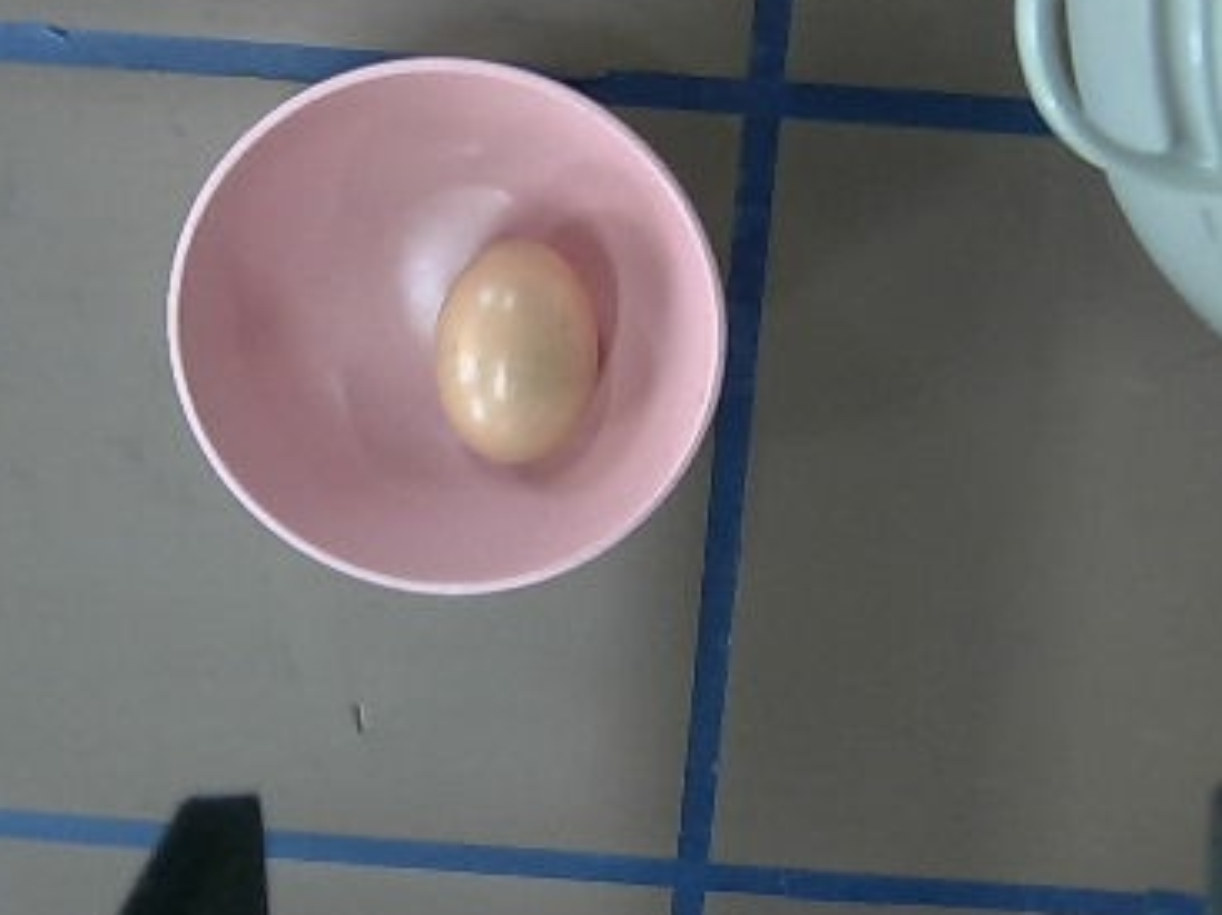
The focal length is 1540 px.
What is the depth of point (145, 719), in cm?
45.8
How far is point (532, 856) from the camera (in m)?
0.466
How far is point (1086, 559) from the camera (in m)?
0.438
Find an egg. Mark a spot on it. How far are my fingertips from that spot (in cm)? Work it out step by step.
Where the fingertips would meet: at (726, 830), depth ~ 16.0 cm
Egg: at (522, 345), depth ~ 39.7 cm
Ahead = object depth - fingertip depth = 39.7 - 16.0 = 23.7 cm
Right of the fingertips ~ -3.5 cm
Down from the fingertips ~ -3.8 cm
Total distance = sqrt(ahead**2 + right**2 + down**2) = sqrt(23.7**2 + (-3.5)**2 + (-3.8)**2) = 24.3 cm
